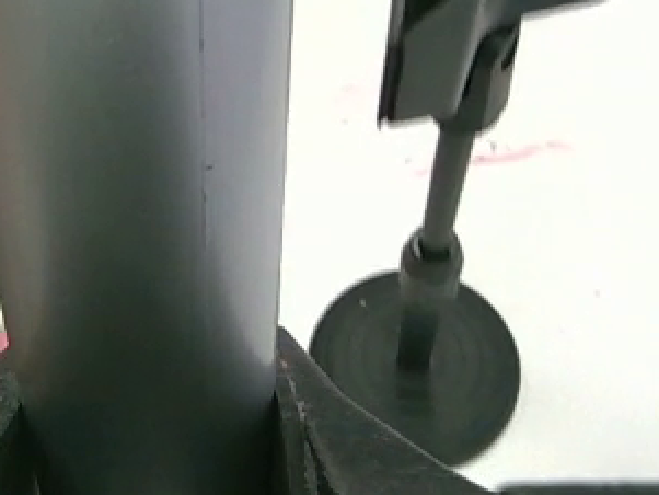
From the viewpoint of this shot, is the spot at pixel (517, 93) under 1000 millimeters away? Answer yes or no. yes
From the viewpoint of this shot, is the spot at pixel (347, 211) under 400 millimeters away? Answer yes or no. no
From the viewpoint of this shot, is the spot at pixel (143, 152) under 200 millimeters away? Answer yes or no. yes
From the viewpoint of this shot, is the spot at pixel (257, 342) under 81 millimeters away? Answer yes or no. no
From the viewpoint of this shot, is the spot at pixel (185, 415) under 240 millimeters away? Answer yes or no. yes
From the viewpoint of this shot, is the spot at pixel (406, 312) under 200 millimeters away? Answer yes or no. no
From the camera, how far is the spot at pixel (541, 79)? The spot at pixel (541, 79) sits about 555 millimeters away.
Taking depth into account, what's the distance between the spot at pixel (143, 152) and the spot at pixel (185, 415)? approx 35 millimeters
